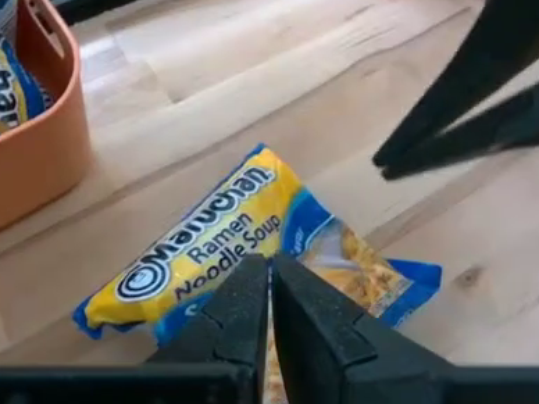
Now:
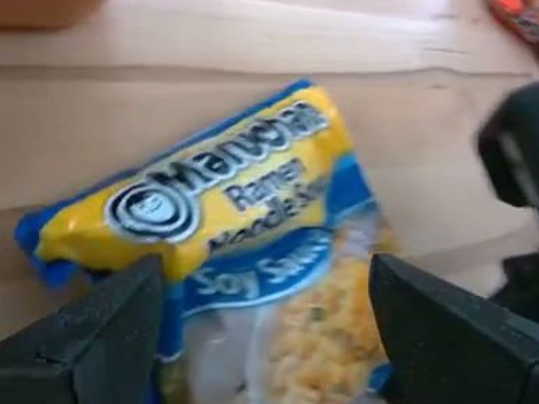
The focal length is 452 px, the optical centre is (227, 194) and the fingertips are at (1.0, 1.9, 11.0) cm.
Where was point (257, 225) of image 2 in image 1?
[212, 270]
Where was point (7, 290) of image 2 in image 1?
[100, 351]
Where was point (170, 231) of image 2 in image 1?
[150, 290]
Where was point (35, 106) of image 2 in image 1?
[77, 240]
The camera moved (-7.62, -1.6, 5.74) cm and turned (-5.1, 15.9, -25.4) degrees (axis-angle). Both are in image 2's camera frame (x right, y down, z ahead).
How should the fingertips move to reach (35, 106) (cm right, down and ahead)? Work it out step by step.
In image 1: (77, 240)
Lens distortion: small
With the camera's turn undone = (77, 240) rotated by (5.1, -15.9, 25.4) degrees = (-74, 95)
Parallax in x = -74 - 35 = -109 px
Pixels from centre = -74 - 227 = -301 px
Depth = (focal length * move right - pixels from centre * move ahead) / parallax = (452 * (-7.62) - (-301) * 5.74) / (-109) = (-3444.24 - (-1727.74)) / (-109) = -1716.5 / (-109) = 15.7 cm
Right of the camera = (x - centre x) * depth / focal length = (35 - 227) * 15.7 / 452 = -6.7 cm
Down from the camera = (y - centre y) * depth / focal length = (106 - 194) * 15.7 / 452 = -3.1 cm
Offset = (right, down, depth) - fingertips = (-6.7, -3.1, 15.7) - (1.0, 1.9, 11.0) = (-7.7, -5.0, 4.7) cm
Between the fingers? no
